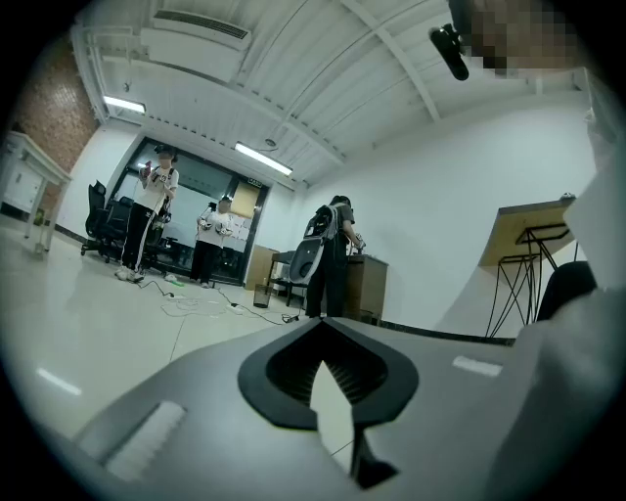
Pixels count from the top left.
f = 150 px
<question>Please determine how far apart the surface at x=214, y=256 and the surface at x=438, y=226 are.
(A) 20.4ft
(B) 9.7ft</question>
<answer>(B)</answer>
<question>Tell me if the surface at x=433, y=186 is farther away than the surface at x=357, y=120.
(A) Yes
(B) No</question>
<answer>(B)</answer>
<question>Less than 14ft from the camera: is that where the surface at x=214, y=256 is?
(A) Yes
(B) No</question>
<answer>(A)</answer>
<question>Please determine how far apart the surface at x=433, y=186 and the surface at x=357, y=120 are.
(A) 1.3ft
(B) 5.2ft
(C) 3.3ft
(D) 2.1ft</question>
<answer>(B)</answer>
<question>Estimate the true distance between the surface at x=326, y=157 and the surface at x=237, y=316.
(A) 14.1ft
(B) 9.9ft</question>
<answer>(B)</answer>
